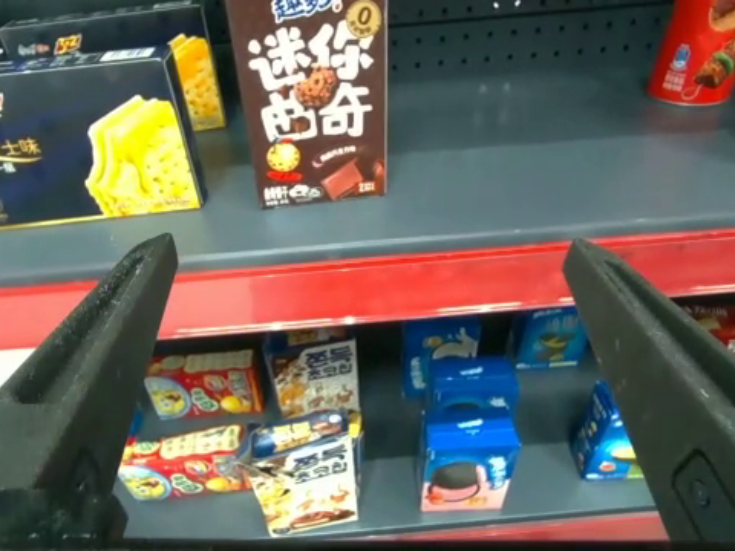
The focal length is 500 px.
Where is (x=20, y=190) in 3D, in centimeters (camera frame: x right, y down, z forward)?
(-22.3, -5.5, 30.4)

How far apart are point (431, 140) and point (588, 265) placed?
312 mm

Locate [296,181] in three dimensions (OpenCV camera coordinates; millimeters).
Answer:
(-47, -61, 323)

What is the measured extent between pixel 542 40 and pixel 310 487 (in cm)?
50.6

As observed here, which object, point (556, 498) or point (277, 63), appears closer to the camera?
point (277, 63)

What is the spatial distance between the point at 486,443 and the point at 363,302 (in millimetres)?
277

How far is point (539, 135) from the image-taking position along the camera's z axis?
413mm

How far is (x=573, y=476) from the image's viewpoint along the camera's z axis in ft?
2.003

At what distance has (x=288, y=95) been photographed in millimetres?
290

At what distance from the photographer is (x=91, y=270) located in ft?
0.948

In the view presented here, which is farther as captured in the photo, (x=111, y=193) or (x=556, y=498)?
(x=556, y=498)

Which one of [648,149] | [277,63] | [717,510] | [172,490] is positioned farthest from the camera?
[172,490]

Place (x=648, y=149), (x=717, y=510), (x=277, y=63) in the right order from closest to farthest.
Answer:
(x=717, y=510) < (x=277, y=63) < (x=648, y=149)

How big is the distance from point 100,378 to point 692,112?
50.2 cm

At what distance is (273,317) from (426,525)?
38.4 cm

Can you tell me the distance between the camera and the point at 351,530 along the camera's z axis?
1.822 ft

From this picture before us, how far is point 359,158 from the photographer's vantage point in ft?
1.063

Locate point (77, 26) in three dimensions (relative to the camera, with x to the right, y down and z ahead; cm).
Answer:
(-21.7, -18.6, 35.8)

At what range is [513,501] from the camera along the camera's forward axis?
23.03 inches

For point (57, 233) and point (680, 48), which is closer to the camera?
point (57, 233)

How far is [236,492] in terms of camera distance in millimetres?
574

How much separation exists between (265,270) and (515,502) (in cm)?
45.8

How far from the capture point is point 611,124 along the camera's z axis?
0.426 meters
